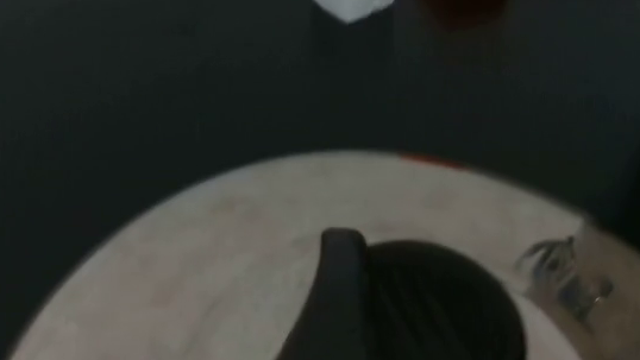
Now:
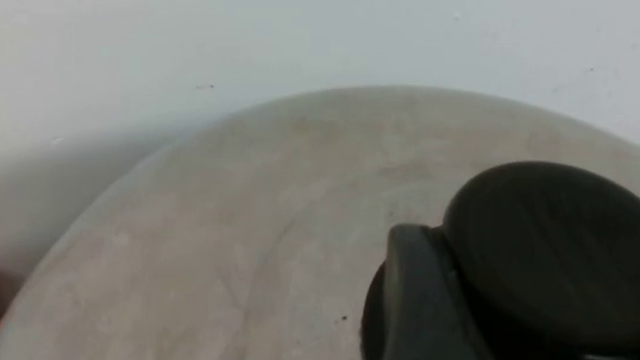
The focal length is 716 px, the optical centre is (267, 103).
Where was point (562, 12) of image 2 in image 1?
out of view
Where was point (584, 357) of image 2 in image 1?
on the gripper
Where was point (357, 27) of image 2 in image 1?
out of view
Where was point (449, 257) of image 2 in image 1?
on the gripper
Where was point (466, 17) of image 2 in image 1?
out of view
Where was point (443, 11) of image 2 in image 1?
out of view
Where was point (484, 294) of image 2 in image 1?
on the gripper
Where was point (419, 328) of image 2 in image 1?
on the gripper
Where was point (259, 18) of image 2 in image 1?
out of view
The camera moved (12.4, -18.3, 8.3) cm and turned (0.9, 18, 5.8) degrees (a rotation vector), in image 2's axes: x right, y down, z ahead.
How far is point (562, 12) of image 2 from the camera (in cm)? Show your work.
Same point in image 1: out of view, so can't triangulate
Depth ≈ 40.4 cm
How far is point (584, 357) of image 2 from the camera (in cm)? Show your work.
Same point in image 1: it moves with the camera, so can't triangulate
Depth ≈ 8.7 cm
